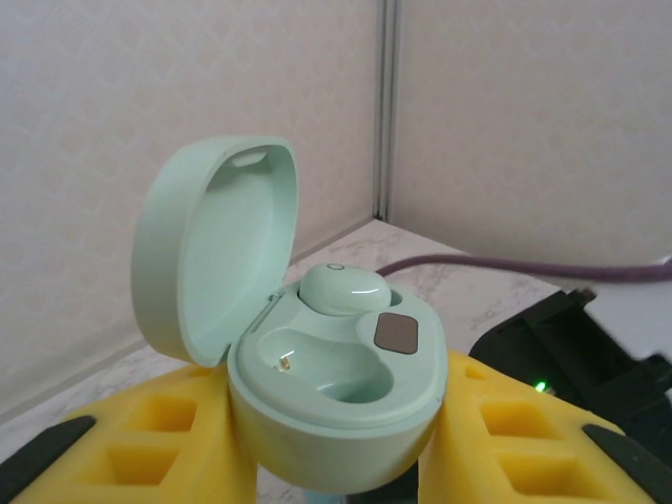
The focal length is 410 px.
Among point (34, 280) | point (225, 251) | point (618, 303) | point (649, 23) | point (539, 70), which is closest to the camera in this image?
point (225, 251)

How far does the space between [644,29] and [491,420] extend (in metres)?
0.71

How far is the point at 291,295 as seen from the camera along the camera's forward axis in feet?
0.31

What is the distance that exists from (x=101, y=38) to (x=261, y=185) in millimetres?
490

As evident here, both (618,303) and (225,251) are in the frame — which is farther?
(618,303)

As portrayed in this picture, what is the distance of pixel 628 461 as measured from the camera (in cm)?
5.2

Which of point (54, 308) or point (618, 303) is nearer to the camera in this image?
point (618, 303)

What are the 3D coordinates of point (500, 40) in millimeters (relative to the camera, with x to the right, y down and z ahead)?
(281, -355, 684)

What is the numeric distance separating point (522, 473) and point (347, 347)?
1.37 inches

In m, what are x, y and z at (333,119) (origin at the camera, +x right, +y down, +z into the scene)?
(-0.001, -0.254, 0.788)

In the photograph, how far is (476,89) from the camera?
0.75 meters

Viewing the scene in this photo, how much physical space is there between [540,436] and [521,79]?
757 mm

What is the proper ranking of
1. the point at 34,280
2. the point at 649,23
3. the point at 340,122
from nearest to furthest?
the point at 34,280 < the point at 649,23 < the point at 340,122

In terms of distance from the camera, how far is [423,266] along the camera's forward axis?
776 millimetres

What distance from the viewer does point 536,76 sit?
2.197ft

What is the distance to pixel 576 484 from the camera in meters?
0.05

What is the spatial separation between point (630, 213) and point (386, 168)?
47.5cm

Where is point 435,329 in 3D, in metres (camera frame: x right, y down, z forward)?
(0.021, 0.016, 0.086)

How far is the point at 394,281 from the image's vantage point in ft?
2.40

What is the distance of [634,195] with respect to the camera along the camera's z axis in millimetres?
640

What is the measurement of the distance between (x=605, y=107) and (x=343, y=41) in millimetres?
444

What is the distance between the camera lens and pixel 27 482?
49mm
